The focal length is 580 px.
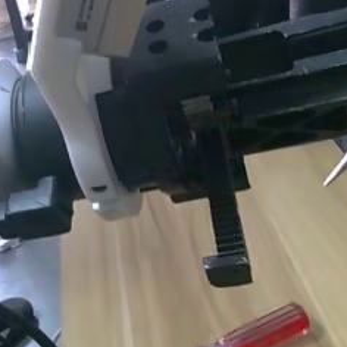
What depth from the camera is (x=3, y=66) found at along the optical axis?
0.19 metres

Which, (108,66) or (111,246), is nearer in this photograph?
(108,66)

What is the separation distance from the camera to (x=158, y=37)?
0.541 ft

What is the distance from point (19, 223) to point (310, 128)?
9.2 centimetres

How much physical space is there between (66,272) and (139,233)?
0.07m

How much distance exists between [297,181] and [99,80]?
0.42 metres

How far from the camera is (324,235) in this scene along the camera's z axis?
47.9cm

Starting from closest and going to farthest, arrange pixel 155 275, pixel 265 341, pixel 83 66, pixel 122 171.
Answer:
pixel 83 66
pixel 122 171
pixel 265 341
pixel 155 275

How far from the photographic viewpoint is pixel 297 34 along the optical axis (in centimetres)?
18.6

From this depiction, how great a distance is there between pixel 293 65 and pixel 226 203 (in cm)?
4.7

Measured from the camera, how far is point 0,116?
173 millimetres

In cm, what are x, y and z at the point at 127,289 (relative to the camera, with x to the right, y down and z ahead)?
(-3.7, 8.9, 46.1)

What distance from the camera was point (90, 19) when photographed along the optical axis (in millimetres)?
124

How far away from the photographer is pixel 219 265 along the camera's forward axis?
0.16 metres

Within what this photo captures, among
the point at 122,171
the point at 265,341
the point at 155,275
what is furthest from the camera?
the point at 155,275

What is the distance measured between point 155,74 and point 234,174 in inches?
1.78

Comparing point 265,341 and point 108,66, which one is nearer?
point 108,66

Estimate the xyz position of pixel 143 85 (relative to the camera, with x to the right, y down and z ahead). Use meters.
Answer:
(-0.008, -0.024, 0.156)

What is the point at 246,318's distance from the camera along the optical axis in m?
0.42

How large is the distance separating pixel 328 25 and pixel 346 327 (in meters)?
0.27

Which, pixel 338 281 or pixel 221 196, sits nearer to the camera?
pixel 221 196

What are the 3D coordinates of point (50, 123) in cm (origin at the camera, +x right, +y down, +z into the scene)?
(-3.7, -1.5, 17.3)

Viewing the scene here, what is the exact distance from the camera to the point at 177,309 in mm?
437
